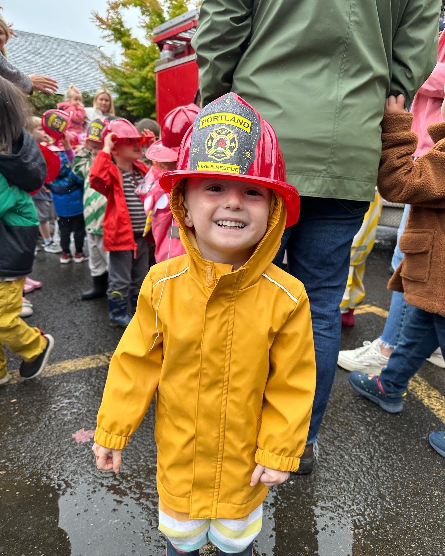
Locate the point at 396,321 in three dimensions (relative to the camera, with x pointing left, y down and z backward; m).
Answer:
(-1.16, 0.29, -2.69)

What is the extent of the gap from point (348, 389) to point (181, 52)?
6.55m

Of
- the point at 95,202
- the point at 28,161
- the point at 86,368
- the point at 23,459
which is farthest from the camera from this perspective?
the point at 95,202

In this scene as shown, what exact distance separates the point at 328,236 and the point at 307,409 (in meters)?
0.81

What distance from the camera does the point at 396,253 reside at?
2.93 metres

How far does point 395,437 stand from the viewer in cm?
227

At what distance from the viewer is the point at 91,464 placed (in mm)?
2002

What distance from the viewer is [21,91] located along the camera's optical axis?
251cm

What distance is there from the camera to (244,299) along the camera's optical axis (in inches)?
46.7

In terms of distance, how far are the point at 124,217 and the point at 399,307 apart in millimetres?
2334

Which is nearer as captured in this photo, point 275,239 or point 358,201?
point 275,239

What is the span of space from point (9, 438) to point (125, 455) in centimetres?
65

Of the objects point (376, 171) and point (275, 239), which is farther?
point (376, 171)

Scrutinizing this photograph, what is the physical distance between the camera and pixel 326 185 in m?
1.58

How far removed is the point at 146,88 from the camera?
1570 centimetres

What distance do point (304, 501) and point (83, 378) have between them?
1.67 meters

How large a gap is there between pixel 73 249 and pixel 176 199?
19.4 feet

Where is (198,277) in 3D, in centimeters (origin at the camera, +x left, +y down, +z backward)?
(7, 0, -119)

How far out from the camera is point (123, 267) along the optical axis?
3.69 m

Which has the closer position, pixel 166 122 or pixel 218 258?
pixel 218 258

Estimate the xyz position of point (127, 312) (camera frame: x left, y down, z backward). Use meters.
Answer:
(0.91, 0.33, -3.89)

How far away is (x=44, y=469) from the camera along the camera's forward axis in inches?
77.0

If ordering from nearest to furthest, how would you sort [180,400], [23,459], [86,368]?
1. [180,400]
2. [23,459]
3. [86,368]
